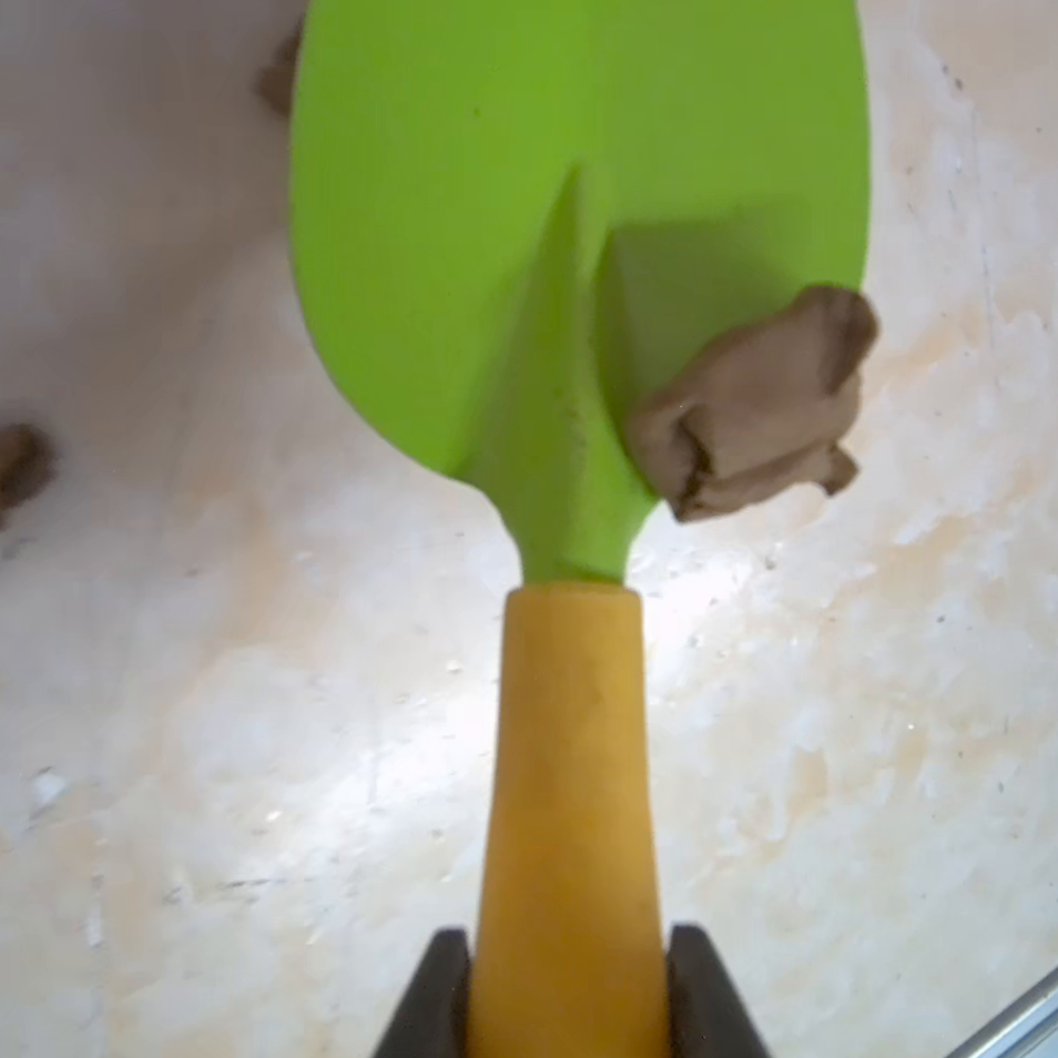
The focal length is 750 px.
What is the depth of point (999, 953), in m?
0.270
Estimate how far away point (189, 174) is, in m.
0.139
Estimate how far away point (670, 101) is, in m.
0.093
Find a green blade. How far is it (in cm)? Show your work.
Location: (586, 117)
Endpoints: (292, 234), (865, 234)
Size in the image = 865 − 292 = 573 px
Physical size ≈ 7.3 cm
Distance from the camera = focal length × physical size / size in the image = 750 × 7.3 / 573 = 9.6 cm
